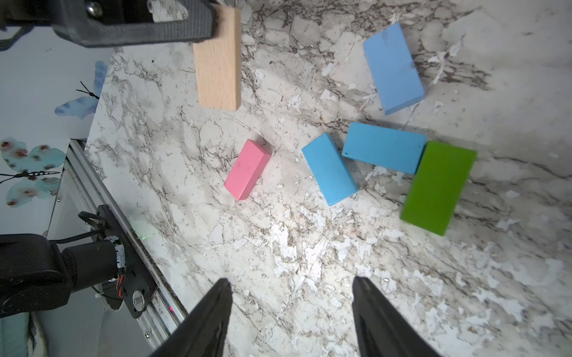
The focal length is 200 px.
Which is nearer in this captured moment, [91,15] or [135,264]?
[91,15]

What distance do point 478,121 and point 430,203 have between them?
0.067 metres

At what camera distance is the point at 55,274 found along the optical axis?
0.879ft

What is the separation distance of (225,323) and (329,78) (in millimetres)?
200

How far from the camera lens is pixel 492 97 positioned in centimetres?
14.5

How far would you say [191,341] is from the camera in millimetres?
63

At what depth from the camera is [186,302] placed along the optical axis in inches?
11.24

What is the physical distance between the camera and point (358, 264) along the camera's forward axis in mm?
183

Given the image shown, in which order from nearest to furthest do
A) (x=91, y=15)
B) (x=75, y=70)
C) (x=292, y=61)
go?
(x=91, y=15) < (x=292, y=61) < (x=75, y=70)

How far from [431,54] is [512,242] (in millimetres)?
143

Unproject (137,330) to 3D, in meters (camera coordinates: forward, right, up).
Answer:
(0.327, -0.246, -0.233)

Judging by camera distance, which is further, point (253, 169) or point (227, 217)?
point (227, 217)

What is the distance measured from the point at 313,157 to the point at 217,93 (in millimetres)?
97

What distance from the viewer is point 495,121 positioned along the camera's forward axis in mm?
144

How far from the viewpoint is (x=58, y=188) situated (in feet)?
1.589

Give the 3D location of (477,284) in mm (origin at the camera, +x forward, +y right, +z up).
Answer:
(146, 139, -73)

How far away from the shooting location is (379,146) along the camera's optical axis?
0.165 m

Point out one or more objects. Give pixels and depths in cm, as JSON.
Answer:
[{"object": "light-blue block", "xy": [392, 68], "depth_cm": 16.1}, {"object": "pink block", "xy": [248, 170], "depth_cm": 22.2}, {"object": "marble table", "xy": [309, 247], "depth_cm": 20.4}, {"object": "green block", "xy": [437, 186], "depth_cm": 14.6}, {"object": "blue block", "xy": [329, 170], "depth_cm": 18.3}]
